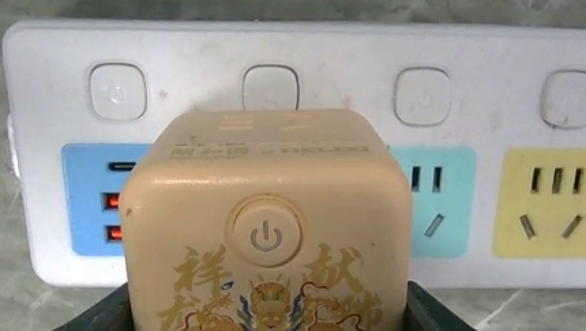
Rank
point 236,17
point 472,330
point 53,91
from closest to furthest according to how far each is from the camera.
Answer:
point 472,330 < point 53,91 < point 236,17

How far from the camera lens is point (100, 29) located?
16.0cm

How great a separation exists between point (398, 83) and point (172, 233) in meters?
0.082

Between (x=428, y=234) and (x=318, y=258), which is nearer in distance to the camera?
(x=318, y=258)

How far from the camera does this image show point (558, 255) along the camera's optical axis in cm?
17.7

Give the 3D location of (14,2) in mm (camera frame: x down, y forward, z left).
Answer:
(-50, 187, 86)

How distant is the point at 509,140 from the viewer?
169 millimetres

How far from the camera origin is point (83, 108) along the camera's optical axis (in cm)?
16.5

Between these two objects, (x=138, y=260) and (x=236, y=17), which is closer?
(x=138, y=260)

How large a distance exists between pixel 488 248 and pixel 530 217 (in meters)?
0.015

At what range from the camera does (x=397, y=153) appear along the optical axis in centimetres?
16.9

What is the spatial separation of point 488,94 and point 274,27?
0.202 feet

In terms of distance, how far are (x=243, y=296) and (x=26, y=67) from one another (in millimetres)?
94

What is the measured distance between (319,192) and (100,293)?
13.3 cm

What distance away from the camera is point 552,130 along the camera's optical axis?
0.552 feet

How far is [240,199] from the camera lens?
0.109 metres

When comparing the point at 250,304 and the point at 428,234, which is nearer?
the point at 250,304

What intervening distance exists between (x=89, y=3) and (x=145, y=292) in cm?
11.0

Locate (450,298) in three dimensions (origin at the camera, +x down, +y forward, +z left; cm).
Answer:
(4.9, 21.4, -5.8)

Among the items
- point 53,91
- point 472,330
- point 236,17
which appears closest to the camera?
point 472,330

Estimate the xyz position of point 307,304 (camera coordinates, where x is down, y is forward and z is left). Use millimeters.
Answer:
(27, 115, -3)

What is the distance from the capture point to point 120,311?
0.116 m

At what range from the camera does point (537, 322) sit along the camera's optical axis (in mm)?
217
